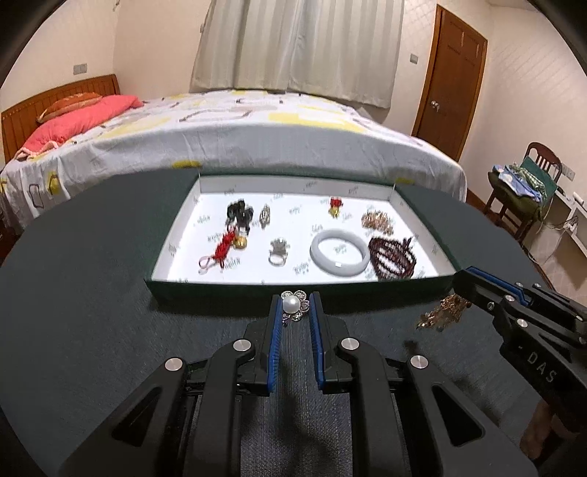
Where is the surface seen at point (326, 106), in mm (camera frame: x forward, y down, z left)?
(1019, -734, -156)

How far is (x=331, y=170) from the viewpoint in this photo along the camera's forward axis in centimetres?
52.1

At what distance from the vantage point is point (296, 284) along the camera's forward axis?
175 mm

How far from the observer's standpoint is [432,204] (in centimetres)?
44.7

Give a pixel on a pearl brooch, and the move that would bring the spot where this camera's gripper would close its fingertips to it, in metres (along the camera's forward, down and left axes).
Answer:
(293, 303), offset (-0.004, -0.002, 0.002)

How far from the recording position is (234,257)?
0.776ft

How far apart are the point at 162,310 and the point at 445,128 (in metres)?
2.683

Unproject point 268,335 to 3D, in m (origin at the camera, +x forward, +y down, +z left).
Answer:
(0.086, 0.037, 0.012)

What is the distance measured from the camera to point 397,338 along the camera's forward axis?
18.4 centimetres

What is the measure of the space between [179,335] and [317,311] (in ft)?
0.436

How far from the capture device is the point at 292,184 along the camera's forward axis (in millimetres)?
343

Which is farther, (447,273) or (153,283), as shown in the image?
(447,273)

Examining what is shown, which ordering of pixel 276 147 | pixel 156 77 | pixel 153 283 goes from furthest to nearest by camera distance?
pixel 156 77 > pixel 276 147 > pixel 153 283

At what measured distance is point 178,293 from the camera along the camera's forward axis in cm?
17.0

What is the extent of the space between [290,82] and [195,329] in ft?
6.182

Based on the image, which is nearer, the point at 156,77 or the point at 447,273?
the point at 447,273

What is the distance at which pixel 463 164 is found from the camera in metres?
2.033
